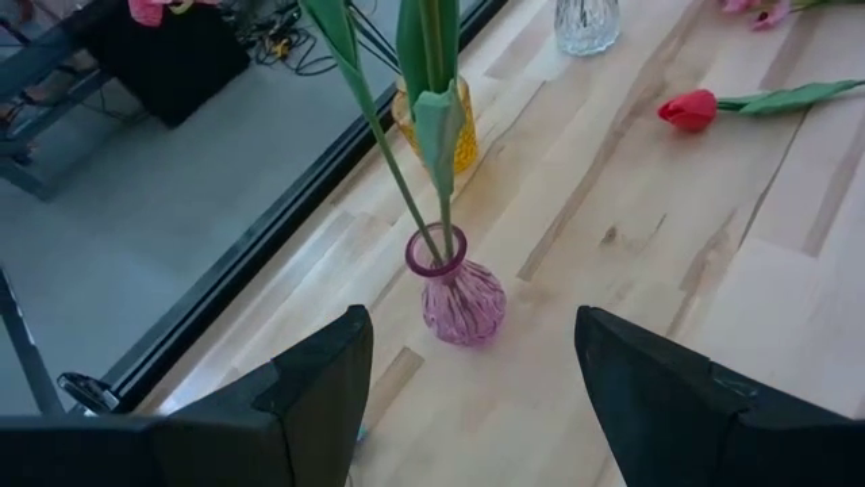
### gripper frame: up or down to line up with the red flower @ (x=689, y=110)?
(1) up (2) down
(1)

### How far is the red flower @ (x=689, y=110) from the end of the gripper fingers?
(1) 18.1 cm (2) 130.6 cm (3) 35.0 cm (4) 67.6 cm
(3)

